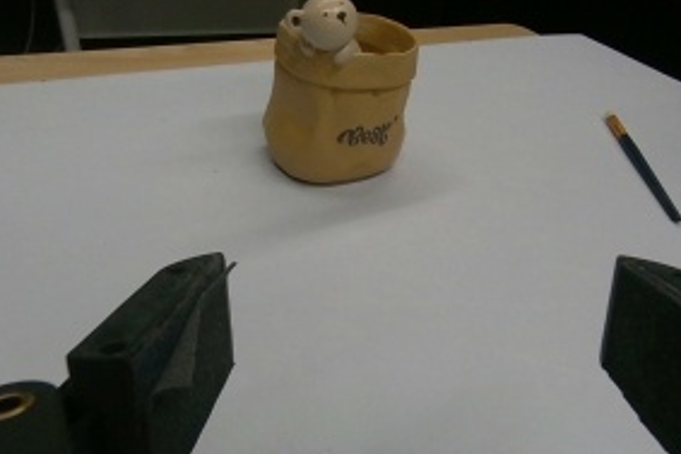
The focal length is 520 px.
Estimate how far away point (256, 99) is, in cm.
38.0
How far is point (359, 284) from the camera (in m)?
0.249
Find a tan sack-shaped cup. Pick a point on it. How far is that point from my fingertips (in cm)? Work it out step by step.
Where the fingertips would meet: pixel (410, 296), depth ≈ 11.4 cm
Tan sack-shaped cup: pixel (338, 99), depth ≈ 27.3 cm
Ahead = object depth − fingertip depth = 27.3 − 11.4 = 15.9 cm
Right of the fingertips ≈ -2.4 cm
Down from the fingertips ≈ -9.3 cm
Straight-line distance = √(ahead² + right² + down²) = √(15.9² + (-2.4)² + (-9.3)²) = 18.6 cm
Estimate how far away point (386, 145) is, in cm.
30.6
